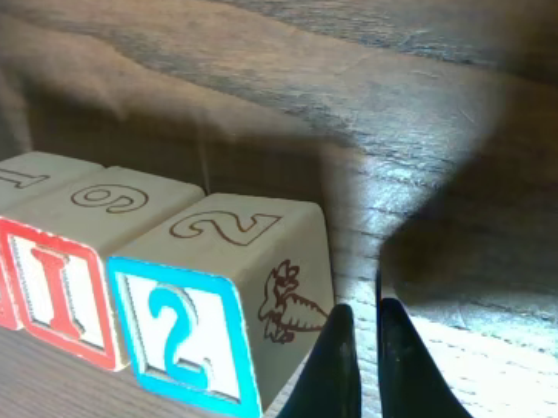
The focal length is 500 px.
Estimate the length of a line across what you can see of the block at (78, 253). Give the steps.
Actual size ≈ 4.0 cm
Edges: (40, 337), (118, 168)
Size in the image = √((118 - 40)² + (337 - 168)²) = 186 px
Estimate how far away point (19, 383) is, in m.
0.186
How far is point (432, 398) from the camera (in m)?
0.061
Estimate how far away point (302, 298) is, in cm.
9.5
